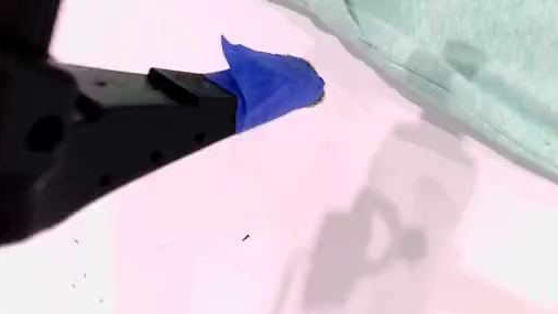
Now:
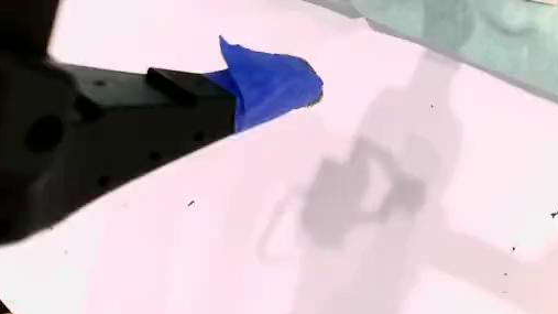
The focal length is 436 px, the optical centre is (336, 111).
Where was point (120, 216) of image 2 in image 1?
[154, 268]
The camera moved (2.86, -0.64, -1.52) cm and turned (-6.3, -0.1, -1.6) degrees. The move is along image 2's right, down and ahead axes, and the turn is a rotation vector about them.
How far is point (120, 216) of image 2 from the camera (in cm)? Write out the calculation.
In image 1: (154, 268)
Lens distortion: small
Without the rotation = (154, 268) rotated by (6.3, 0.1, 1.6) degrees = (157, 211)
Disparity in x = 157 - 120 = 37 px
Pixels from centre = 157 - 336 = -179 px
Depth = (focal length * move right - pixels from centre * move ahead) / disparity = (436 * 2.86 - (-179) * (-1.52)) / 37 = (1246.96 - 272.08) / 37 = 974.88 / 37 = 26.3 cm
